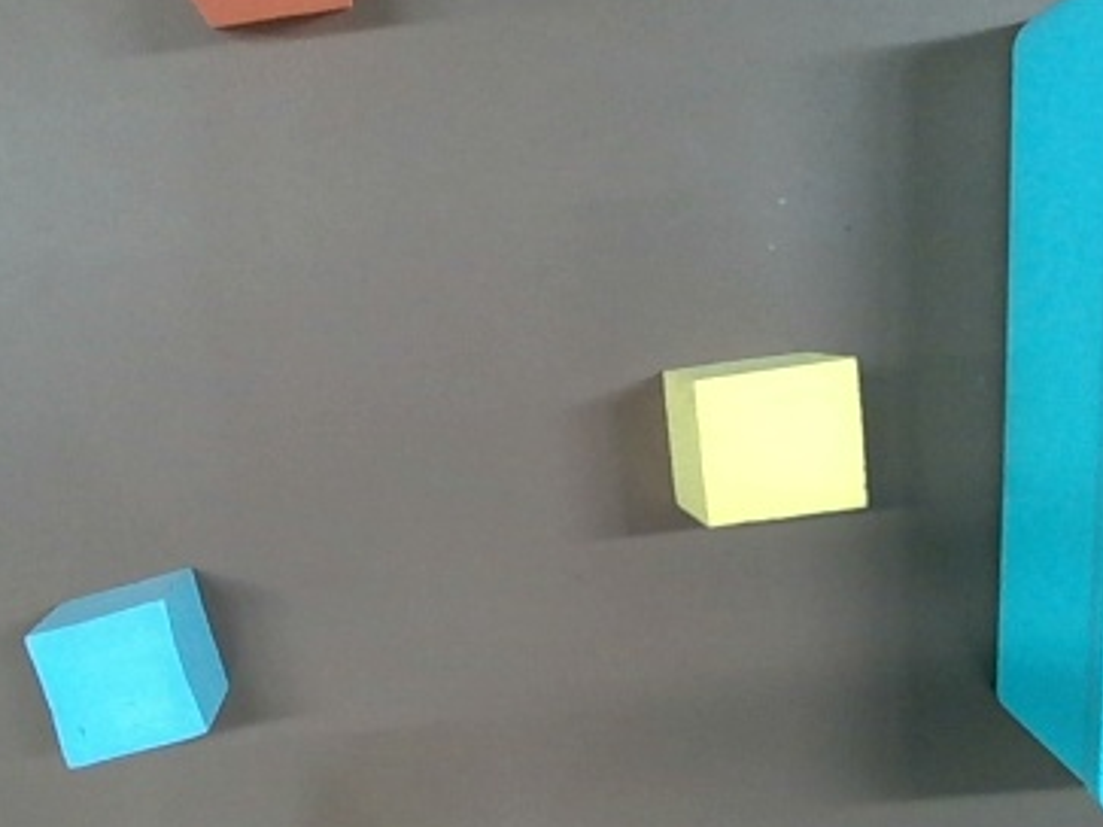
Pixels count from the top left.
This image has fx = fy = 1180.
(1) A scan reads the image's pixels row by row starting from the top. Which does it reach first, the small matte sky-blue foam cube at (129, 658) or the block at (770, 445)?
Solution: the block
(2) To slide the block at (770, 445) toward the centre of the photo, which side of it should you push on, left or right?
Solution: right
(3) Which should a helper touch first if told to work through the objects from right to left in this photo, the block at (770, 445) or the small matte sky-blue foam cube at (129, 658)?
Solution: the block
